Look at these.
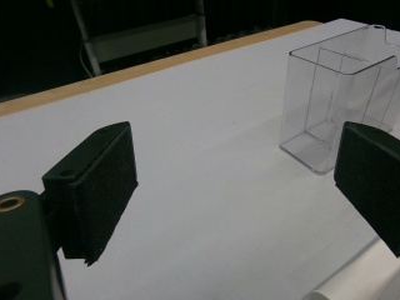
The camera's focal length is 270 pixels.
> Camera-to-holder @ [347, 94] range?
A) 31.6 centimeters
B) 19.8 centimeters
B
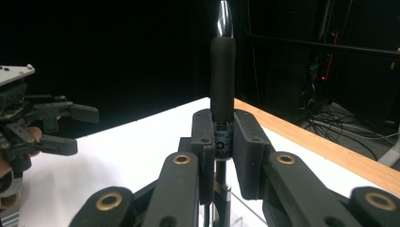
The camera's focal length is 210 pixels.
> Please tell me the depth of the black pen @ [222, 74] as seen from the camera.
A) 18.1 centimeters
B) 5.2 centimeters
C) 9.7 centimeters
C
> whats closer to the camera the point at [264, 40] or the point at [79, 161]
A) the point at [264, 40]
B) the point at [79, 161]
B
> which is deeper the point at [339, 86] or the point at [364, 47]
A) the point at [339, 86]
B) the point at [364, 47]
A
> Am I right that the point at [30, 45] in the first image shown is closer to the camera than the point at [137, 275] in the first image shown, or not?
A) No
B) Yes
A
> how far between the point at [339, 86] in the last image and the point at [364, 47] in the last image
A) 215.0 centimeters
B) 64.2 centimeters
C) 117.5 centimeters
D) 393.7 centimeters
C
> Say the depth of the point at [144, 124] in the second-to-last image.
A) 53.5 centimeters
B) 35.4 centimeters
B
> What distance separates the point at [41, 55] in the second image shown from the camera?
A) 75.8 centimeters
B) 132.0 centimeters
A
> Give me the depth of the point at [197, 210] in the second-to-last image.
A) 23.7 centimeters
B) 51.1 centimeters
A
